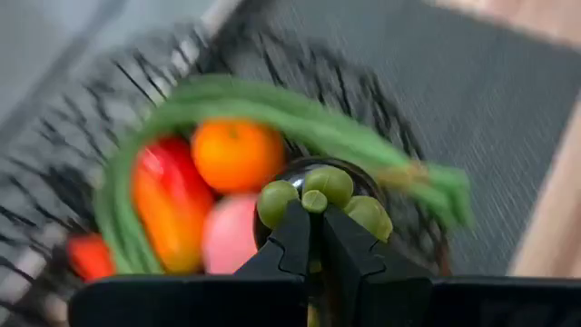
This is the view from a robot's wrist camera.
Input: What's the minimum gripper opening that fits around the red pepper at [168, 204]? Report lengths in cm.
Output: Close to 6.3 centimetres.
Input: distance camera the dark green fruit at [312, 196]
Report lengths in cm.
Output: Roughly 10.3 centimetres.
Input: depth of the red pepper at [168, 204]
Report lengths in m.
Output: Around 0.241 metres.
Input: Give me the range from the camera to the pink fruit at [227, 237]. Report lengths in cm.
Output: 21.7 centimetres from the camera.
